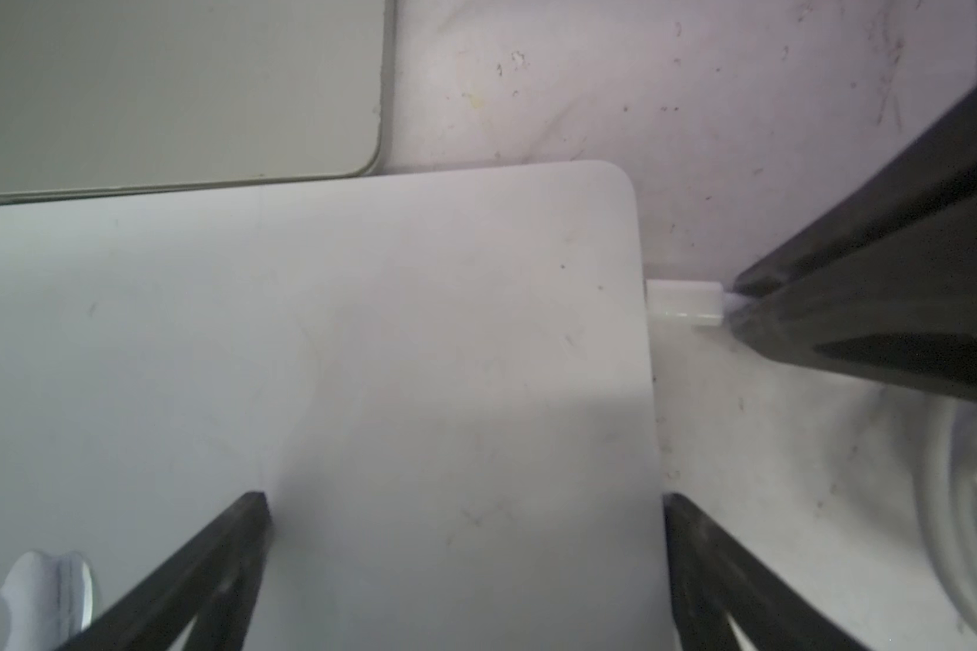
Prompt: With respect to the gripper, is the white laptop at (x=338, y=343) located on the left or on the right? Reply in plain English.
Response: With the gripper as reference, the white laptop at (x=338, y=343) sits to the left.

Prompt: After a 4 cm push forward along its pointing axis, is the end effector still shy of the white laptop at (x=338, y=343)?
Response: nope

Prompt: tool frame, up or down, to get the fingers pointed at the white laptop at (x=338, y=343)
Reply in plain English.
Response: For pointing at the white laptop at (x=338, y=343), the required vertical shift in the gripper's own frame is up.

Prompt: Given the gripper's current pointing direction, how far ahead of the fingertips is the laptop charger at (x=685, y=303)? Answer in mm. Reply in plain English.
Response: The along-axis distance from the fingertips to the laptop charger at (x=685, y=303) works out to 21 mm.

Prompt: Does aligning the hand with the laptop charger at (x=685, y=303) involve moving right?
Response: yep

